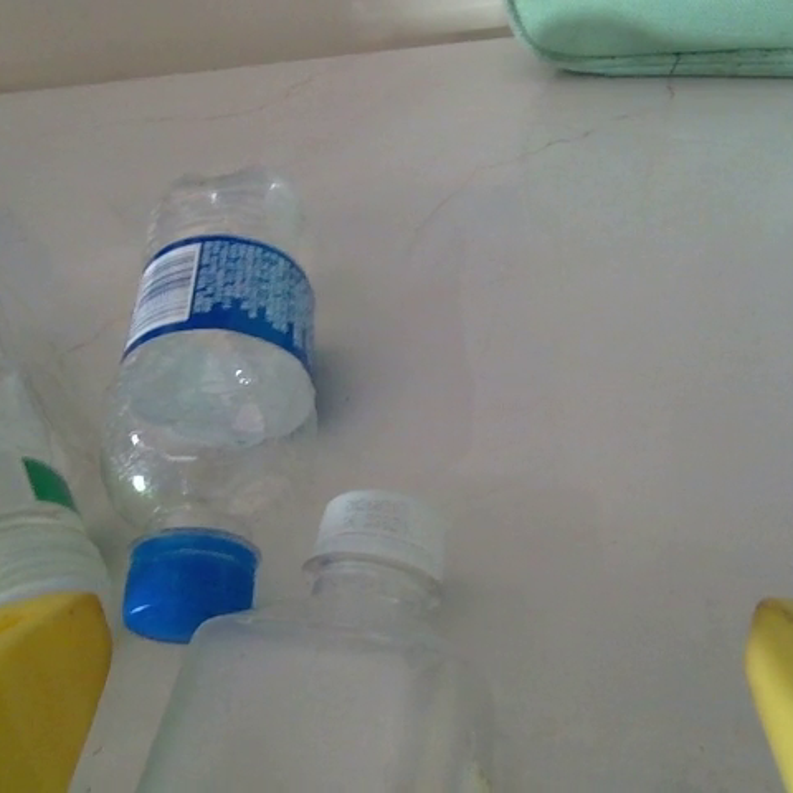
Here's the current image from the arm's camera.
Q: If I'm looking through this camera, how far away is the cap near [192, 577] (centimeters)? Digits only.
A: 14.8
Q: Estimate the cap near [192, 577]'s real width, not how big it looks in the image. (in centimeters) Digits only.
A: 2.9
